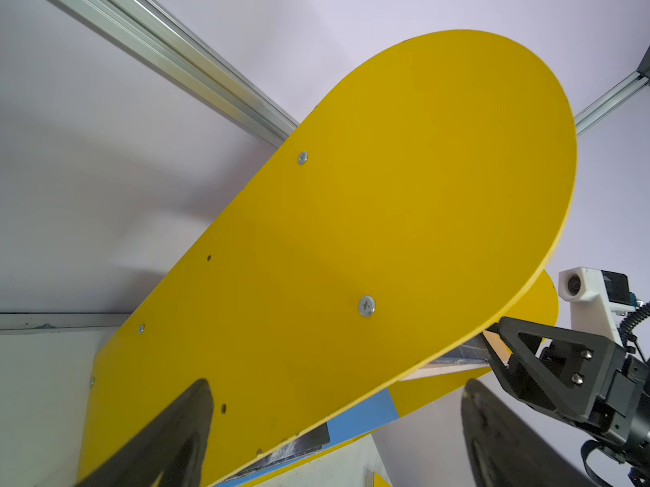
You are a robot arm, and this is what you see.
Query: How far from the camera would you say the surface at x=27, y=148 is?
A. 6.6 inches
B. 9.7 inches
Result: B. 9.7 inches
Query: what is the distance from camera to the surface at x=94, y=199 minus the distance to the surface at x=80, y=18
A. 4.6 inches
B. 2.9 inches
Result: A. 4.6 inches
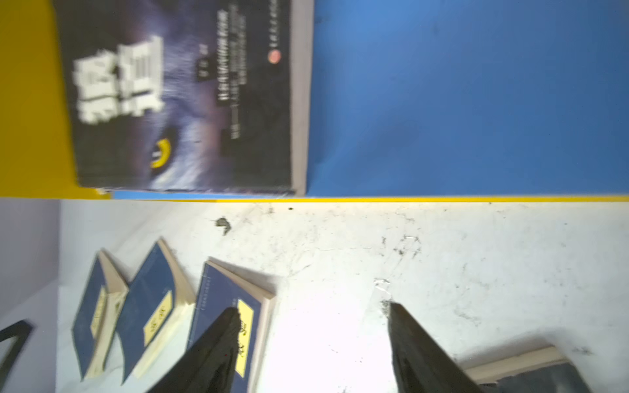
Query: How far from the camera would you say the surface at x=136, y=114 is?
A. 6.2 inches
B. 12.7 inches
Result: A. 6.2 inches
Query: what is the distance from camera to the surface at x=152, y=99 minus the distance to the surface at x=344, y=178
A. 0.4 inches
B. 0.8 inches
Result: B. 0.8 inches
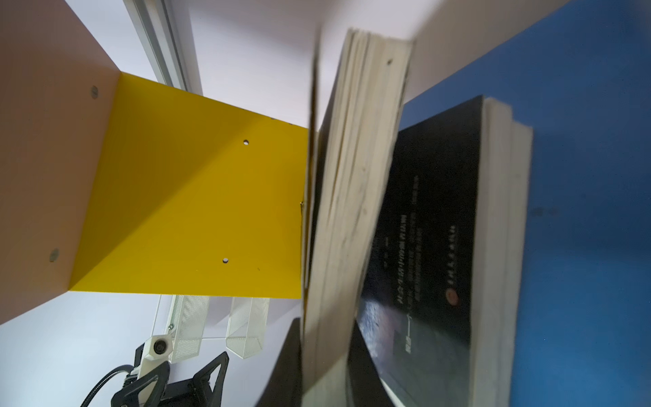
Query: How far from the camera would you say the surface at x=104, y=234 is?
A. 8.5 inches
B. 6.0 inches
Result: A. 8.5 inches
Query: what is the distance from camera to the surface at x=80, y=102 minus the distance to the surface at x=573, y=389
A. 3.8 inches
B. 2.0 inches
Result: A. 3.8 inches
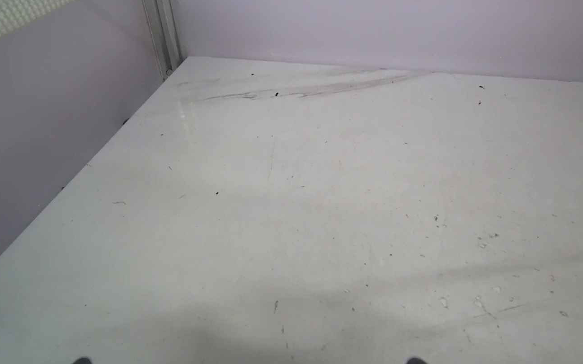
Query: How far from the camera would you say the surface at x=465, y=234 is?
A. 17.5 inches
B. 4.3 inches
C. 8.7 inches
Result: C. 8.7 inches
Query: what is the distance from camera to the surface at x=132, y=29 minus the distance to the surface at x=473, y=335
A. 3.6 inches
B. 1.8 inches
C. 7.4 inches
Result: C. 7.4 inches
